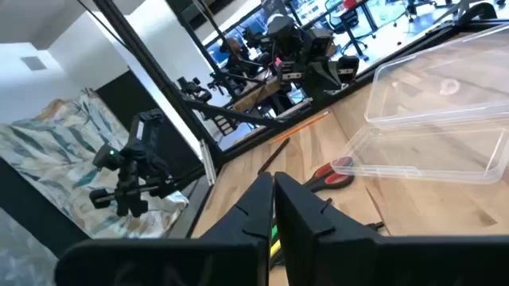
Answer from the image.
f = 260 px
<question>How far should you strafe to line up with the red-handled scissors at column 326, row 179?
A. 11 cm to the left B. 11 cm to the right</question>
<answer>B</answer>
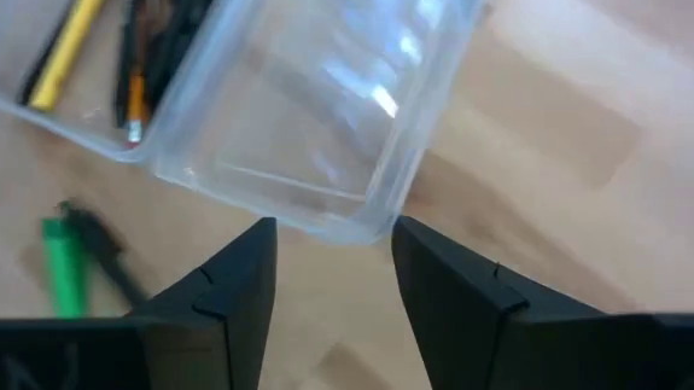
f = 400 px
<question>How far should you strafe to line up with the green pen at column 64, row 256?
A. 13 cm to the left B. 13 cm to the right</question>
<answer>A</answer>
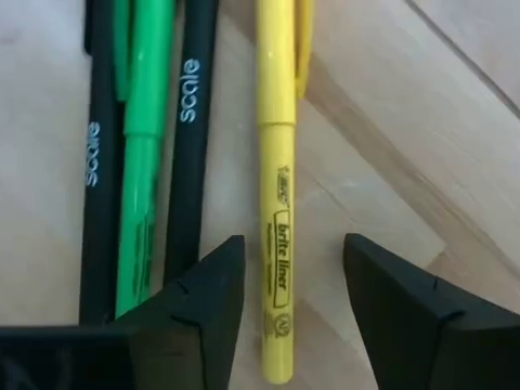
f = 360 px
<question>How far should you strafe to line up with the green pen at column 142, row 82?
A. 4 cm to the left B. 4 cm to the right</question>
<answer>A</answer>
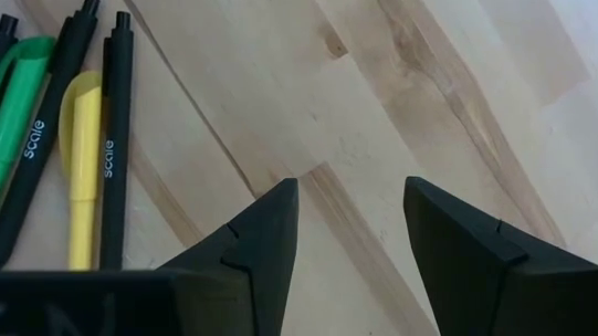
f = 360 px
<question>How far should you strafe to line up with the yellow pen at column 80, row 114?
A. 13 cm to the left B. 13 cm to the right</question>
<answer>A</answer>
